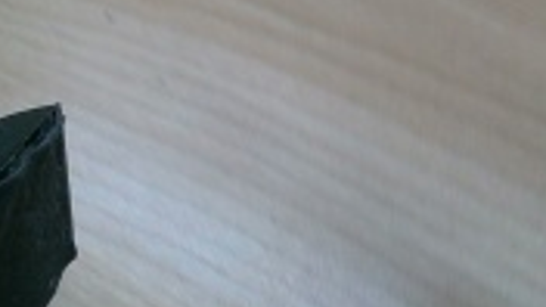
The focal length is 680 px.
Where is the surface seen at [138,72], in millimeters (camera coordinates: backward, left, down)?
(-166, 33, -20)

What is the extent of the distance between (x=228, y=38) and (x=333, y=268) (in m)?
0.063

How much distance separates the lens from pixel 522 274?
0.145 m

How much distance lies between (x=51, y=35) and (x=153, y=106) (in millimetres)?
35

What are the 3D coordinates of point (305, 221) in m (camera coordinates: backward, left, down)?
(-0.150, -0.007, 0.015)

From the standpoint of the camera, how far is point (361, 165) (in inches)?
6.12

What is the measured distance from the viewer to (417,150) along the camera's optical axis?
15.7 cm

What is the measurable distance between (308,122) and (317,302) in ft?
0.137

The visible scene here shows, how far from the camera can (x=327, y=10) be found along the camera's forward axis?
173 mm

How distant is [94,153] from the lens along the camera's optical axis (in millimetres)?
158

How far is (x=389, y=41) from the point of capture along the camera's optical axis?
0.169 metres

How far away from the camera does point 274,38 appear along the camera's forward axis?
16.9 cm

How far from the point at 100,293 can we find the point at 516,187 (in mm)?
94

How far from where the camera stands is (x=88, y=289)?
14.5 cm

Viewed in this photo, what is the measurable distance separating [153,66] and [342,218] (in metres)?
0.060

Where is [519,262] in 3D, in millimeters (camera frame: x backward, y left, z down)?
(-146, -53, 23)

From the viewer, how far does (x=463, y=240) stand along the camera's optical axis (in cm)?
14.8
